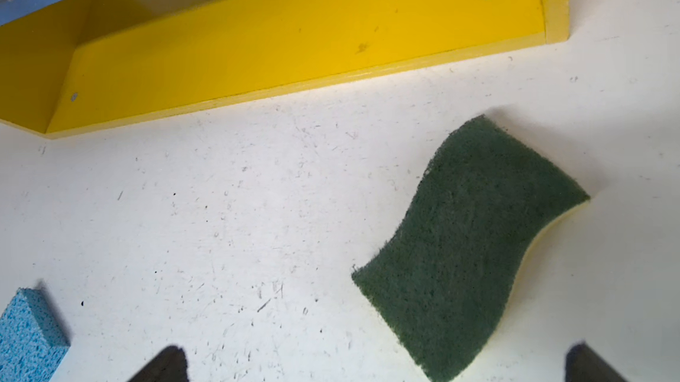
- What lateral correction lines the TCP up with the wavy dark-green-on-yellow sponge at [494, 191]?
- right by 0.058 m
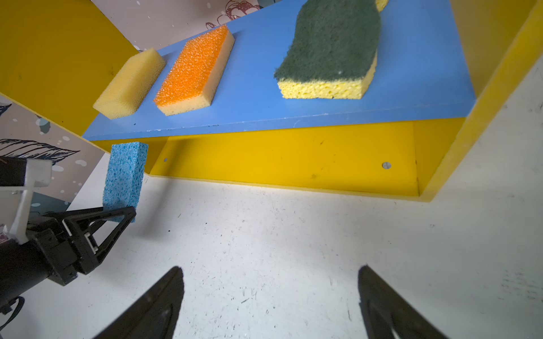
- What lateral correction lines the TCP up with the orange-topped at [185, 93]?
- left by 0.092 m
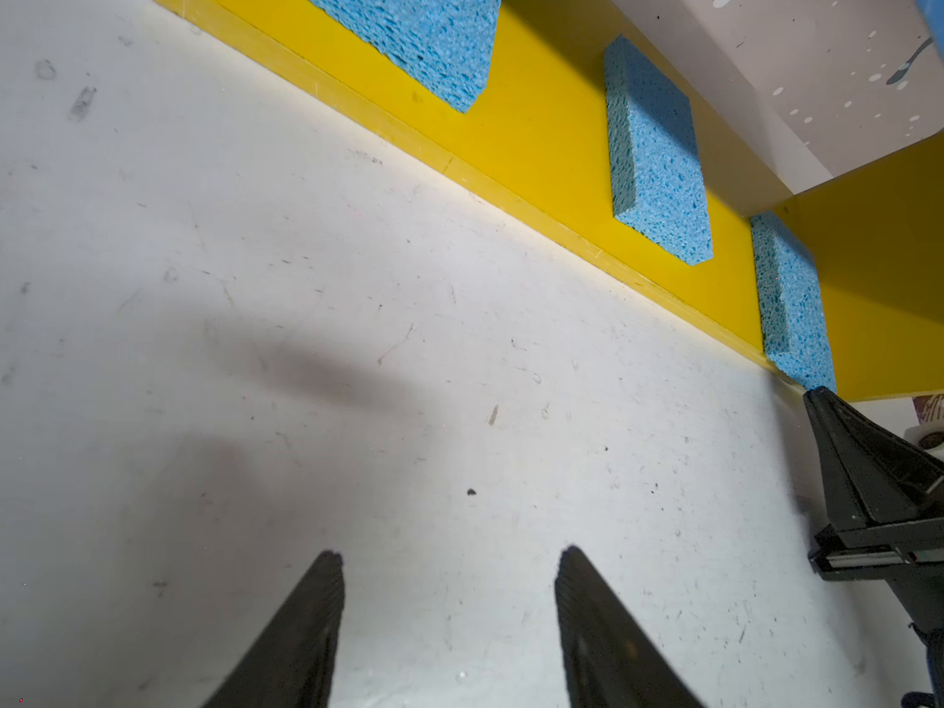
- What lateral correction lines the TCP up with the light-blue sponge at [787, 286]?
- right by 0.251 m
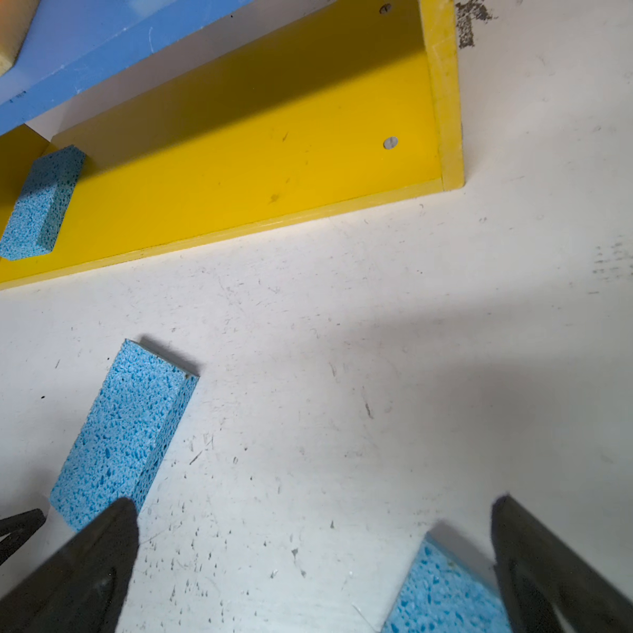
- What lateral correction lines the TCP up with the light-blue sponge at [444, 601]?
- right by 0.054 m
